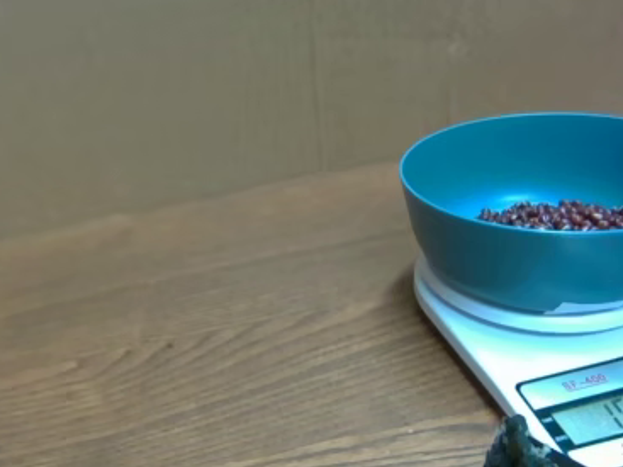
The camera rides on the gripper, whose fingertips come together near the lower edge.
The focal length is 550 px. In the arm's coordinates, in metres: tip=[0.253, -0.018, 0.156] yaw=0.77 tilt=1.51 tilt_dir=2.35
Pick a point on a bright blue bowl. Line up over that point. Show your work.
Bright blue bowl: pixel (611, 160)
Where the gripper would land: below the picture
Gap right in the picture ≈ 0.240 m
Gap up in the picture ≈ 0.277 m
Picture right, in the arm's axes = (cos(yaw), sin(yaw)) = (cos(0.77), sin(0.77)) = (0.718, 0.696)
Picture up, in the arm's axes = (-sin(yaw), cos(yaw)) = (-0.696, 0.718)
Move = gap right × picture right + gap up × picture up = 0.240 × (0.718, 0.696) + 0.277 × (-0.696, 0.718) = (-0.020, 0.366) m
Target = tip + move = (0.253, -0.018) + (-0.020, 0.366) = (0.233, 0.348) m
Distance to move = √((-0.020)² + 0.366²) = 0.367 m
Lined up before the move (within 0.02 m)? 0.367 ≥ 0.02, so no
